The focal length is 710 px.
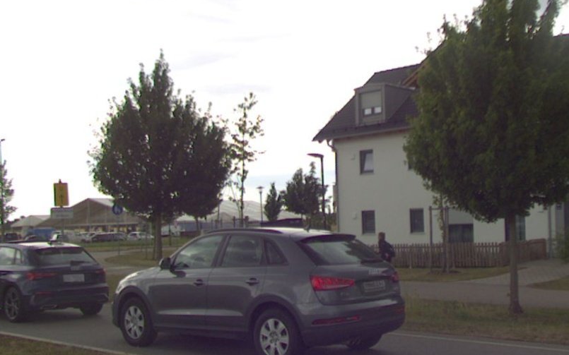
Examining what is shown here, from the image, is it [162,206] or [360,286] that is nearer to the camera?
[360,286]

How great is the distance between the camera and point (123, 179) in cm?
2165

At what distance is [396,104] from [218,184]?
14.9 metres

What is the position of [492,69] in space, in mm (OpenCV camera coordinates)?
(3963, -1991, 13672)

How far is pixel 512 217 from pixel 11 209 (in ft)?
97.1

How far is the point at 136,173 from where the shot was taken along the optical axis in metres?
21.6

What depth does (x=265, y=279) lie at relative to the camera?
26.0ft

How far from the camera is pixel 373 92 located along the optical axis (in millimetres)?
34297

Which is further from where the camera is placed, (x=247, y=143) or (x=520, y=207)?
(x=247, y=143)

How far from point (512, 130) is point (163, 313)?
724 centimetres

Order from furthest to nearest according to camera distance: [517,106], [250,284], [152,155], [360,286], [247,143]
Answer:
[247,143]
[152,155]
[517,106]
[250,284]
[360,286]

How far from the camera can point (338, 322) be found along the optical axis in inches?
292

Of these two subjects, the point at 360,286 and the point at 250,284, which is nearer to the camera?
the point at 360,286

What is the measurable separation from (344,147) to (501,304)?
19423mm

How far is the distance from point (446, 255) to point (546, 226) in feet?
21.2

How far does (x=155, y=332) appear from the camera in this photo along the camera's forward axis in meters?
9.20

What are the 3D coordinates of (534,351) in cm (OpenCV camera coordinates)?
(307, 208, 859)

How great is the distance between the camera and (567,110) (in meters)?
13.6

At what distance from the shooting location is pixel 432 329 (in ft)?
34.8

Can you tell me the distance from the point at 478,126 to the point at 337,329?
7.53 metres

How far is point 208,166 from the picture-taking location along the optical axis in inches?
841

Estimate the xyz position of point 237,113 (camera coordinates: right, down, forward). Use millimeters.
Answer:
(-1970, -2638, 30122)

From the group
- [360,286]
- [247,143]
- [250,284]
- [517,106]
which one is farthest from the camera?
[247,143]
